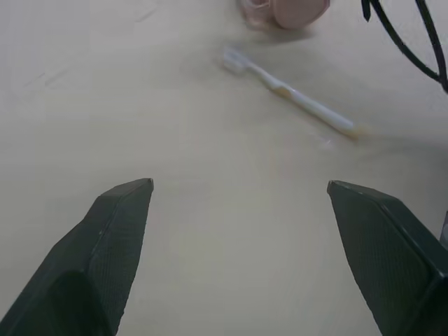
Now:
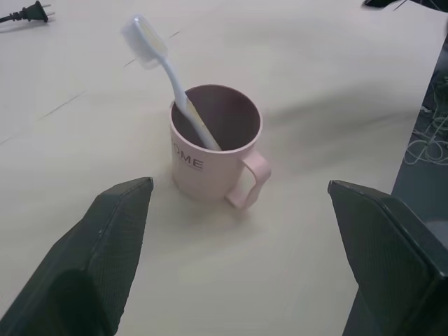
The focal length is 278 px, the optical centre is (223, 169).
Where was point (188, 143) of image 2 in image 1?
moved
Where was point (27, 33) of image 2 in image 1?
out of view
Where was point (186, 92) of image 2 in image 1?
moved
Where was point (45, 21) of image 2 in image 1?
out of view
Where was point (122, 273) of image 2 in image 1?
on the gripper
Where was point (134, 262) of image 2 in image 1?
on the gripper
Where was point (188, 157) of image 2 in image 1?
moved
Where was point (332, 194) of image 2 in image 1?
on the gripper
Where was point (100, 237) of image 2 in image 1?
on the gripper
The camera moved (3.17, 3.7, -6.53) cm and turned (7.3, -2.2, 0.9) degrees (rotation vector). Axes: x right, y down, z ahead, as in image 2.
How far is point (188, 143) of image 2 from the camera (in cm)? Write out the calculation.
In image 1: it moved, so can't triangulate
Depth ~ 21.6 cm
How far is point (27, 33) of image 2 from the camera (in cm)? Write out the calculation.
In image 1: out of view, so can't triangulate
Depth ~ 40.2 cm
